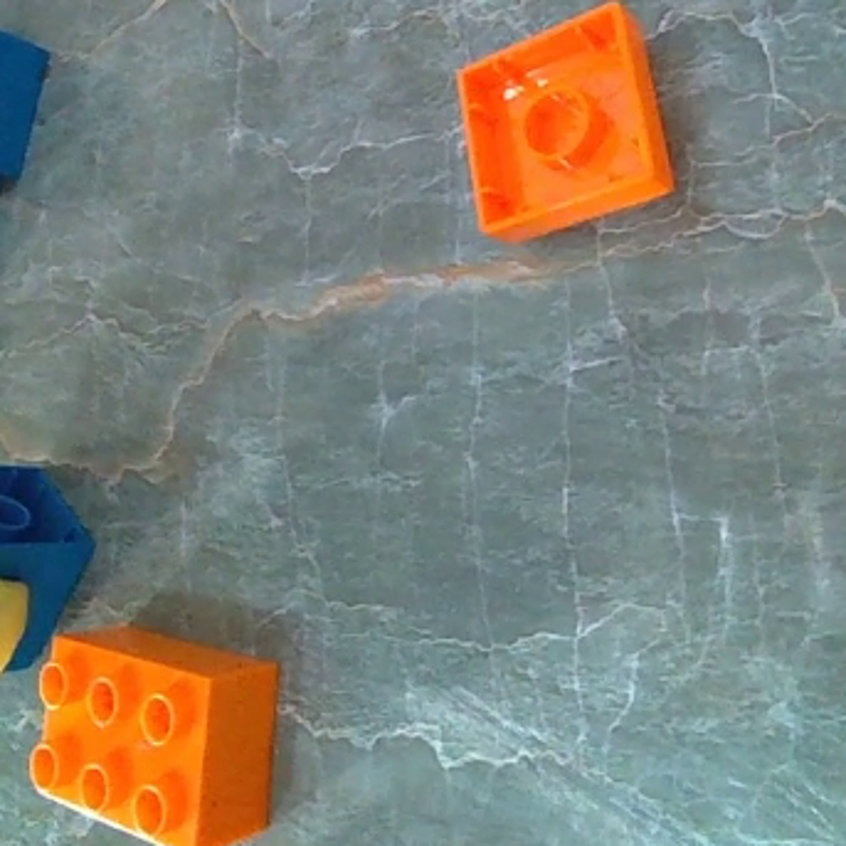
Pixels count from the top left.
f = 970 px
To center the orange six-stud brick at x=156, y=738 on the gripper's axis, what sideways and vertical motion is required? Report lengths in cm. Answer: left by 4.9 cm; down by 7.8 cm
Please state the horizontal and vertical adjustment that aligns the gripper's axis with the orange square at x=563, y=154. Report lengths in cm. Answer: right by 2.3 cm; up by 2.4 cm
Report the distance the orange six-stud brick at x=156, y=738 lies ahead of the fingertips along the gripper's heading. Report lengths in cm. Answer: approx. 5.5 cm
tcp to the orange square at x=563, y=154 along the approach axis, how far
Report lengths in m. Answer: approx. 0.085 m
